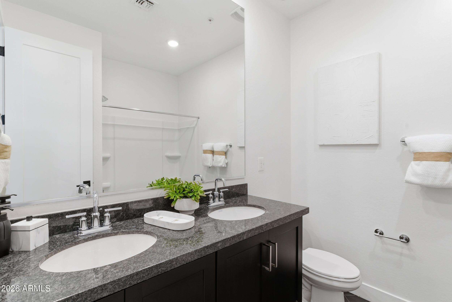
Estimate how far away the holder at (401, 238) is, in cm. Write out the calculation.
Opposite edges: (374, 231), (409, 239)
Real size ≈ 28.6 cm
Size in pixels = √((409 - 374)² + (239 - 231)²) = 36 px
Focal length ≈ 210 px
Distance = focal length × real size / size in pixels = 210 × 28.6 / 36 = 166.8 cm
